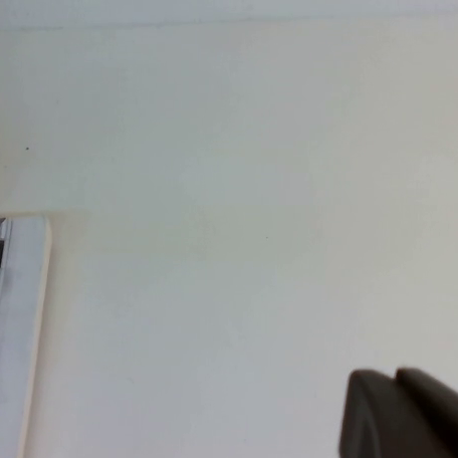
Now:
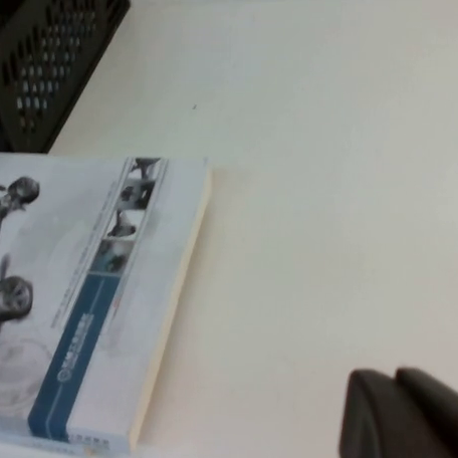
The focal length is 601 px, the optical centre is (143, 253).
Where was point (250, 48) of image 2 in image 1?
[67, 85]
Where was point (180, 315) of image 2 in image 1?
[40, 353]
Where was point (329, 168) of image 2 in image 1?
[141, 207]
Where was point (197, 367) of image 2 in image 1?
[58, 394]
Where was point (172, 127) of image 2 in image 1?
[9, 171]
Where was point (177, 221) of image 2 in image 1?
[27, 277]
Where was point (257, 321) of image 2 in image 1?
[99, 349]
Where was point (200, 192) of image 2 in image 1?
[42, 248]
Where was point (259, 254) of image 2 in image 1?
[95, 291]
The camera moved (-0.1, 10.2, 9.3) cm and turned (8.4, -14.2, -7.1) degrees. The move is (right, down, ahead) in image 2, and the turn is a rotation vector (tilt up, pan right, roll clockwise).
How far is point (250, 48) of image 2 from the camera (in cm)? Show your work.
Match in image 1: (67, 85)
Lens distortion: small
With the camera's turn undone = (67, 85) rotated by (-8.4, 14.2, 7.1) degrees = (232, 178)
Disparity in y = 178 - 48 = 130 px
Pixels from centre = 178 - 253 = -75 px
Depth = (focal length * move down - pixels from centre * move ahead) / disparity = (601 * 10.2 - (-75) * 9.3) / 130 = (6130.2 - (-697.5)) / 130 = 6827.7 / 130 = 52.5 cm
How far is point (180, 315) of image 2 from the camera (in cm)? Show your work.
Match in image 1: (40, 353)
Lens distortion: small
With the camera's turn undone = (40, 353) rotated by (-8.4, 14.2, 7.1) degrees = (172, 440)
Disparity in y = 440 - 315 = 125 px
Pixels from centre = 440 - 253 = 187 px
Depth = (focal length * move down - pixels from centre * move ahead) / disparity = (601 * 10.2 - 187 * 9.3) / 125 = (6130.2 - 1739.1) / 125 = 4391.1 / 125 = 35.1 cm
